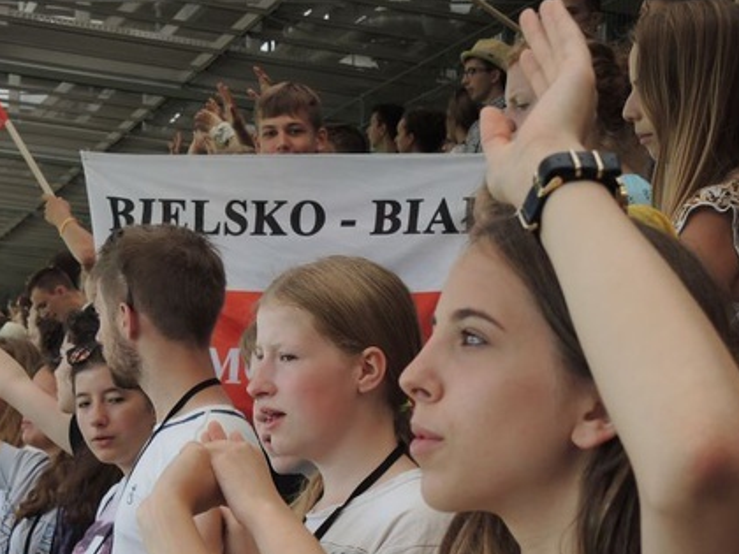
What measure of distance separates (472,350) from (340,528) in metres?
0.98

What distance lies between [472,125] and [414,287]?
220 centimetres

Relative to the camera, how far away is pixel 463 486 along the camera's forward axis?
4.77 feet

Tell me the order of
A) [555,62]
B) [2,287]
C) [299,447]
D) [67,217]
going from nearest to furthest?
[555,62] → [299,447] → [67,217] → [2,287]

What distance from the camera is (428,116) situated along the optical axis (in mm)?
7201

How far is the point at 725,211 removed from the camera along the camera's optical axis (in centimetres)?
261

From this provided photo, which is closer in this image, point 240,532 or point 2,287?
point 240,532

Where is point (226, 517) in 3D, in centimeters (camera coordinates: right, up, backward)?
(-20, -34, -203)

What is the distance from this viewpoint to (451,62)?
1111 centimetres

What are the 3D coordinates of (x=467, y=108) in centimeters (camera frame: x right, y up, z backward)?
(44, 76, -670)

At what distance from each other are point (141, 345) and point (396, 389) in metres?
0.74

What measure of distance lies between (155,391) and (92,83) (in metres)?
9.07

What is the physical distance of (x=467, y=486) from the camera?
1453 mm

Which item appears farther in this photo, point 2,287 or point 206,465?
point 2,287

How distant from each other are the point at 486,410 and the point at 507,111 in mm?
2630

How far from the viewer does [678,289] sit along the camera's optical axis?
111 centimetres

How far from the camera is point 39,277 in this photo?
21.5 feet

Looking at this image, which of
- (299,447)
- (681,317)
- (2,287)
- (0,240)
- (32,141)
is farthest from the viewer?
(2,287)

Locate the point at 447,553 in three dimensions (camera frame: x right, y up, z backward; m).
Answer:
(0.09, -0.32, -1.68)

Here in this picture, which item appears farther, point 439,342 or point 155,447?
point 155,447

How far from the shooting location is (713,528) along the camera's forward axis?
1067mm

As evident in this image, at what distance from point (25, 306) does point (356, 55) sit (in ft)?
10.4

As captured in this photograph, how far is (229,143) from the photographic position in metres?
6.04
